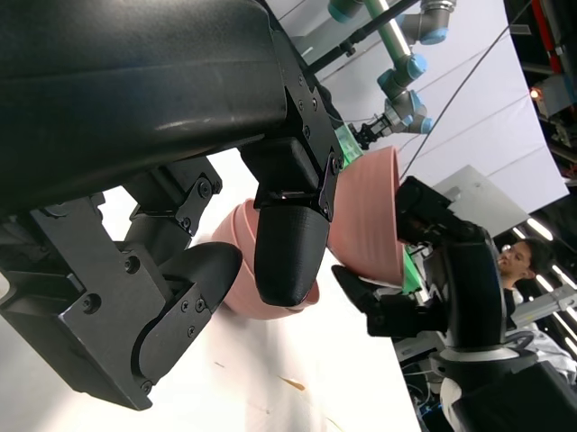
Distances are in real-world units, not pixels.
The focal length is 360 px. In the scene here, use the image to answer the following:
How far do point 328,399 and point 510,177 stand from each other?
258.6 centimetres

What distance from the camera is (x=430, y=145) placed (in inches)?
92.20

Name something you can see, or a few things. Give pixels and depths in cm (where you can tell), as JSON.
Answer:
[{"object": "person", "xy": [518, 261], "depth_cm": 167.7}, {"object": "resting bowl", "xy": [252, 295]}, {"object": "held bowl", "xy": [370, 217], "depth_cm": 26.4}]

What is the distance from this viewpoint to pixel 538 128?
7.492ft

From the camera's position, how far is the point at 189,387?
24.5 cm

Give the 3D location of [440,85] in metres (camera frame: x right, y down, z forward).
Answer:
(0.884, -0.787, 2.140)

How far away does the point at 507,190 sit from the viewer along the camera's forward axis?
2529mm

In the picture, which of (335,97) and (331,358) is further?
(335,97)

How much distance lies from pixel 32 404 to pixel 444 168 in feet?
8.439

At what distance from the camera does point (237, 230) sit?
0.304 meters

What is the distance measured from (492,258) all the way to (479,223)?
1.453m

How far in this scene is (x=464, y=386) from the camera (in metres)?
0.251

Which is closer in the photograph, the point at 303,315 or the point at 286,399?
the point at 286,399

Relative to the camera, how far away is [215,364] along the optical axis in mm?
278

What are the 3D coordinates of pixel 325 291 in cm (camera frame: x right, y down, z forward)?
(5.3, 12.7, 60.6)

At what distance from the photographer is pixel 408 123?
4.889ft

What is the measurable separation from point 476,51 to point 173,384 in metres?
2.362

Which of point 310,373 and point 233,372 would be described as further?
point 310,373
